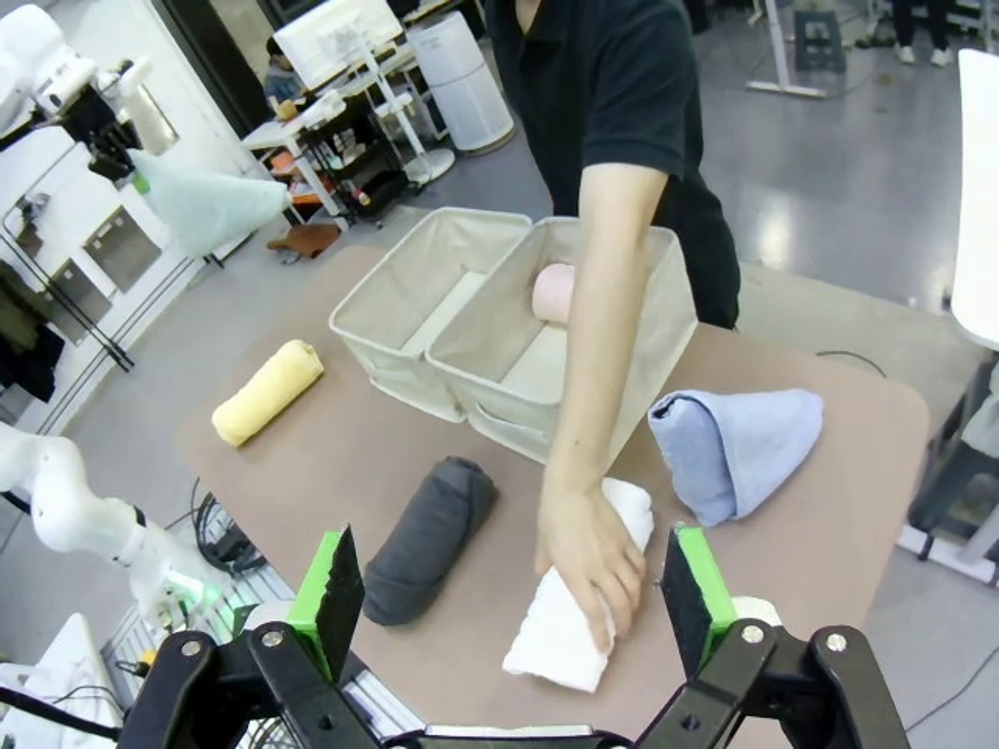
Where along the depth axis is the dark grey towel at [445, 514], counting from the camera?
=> 61.3 centimeters
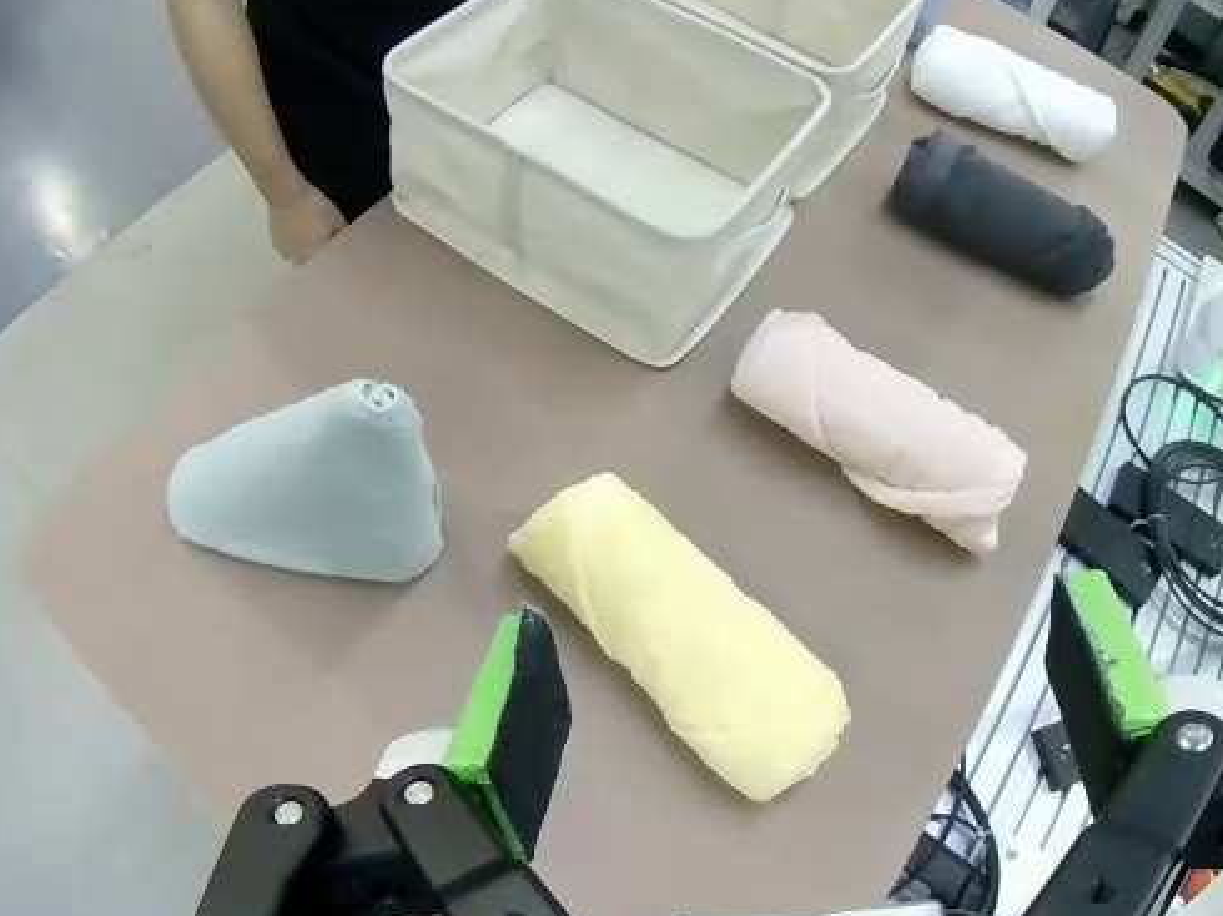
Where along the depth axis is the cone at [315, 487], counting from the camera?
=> 46.1 centimeters
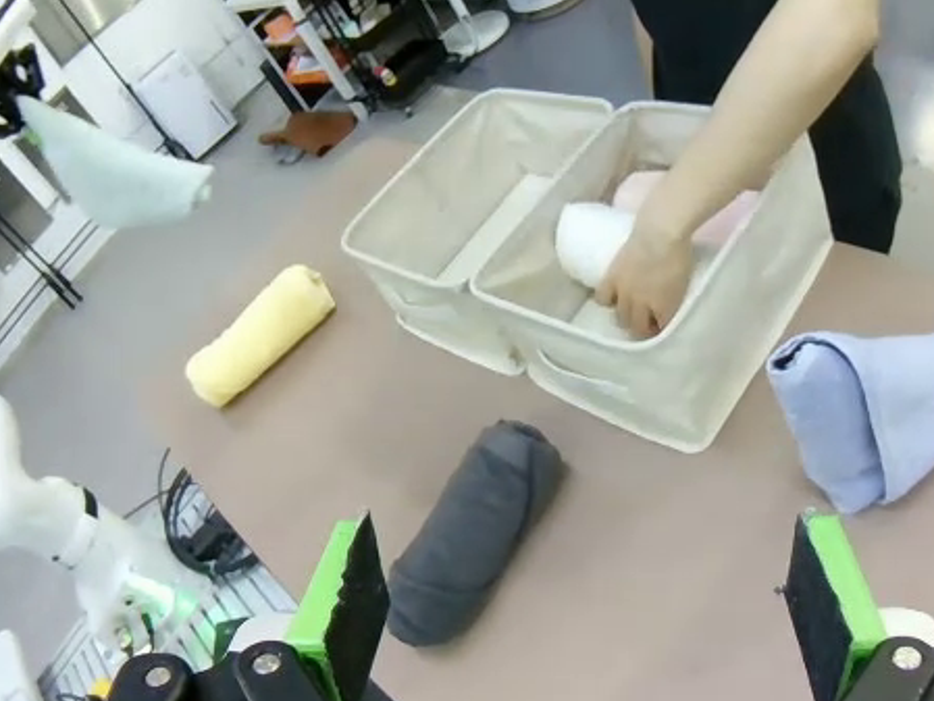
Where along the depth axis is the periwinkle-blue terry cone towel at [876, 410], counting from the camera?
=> 46.8 centimeters
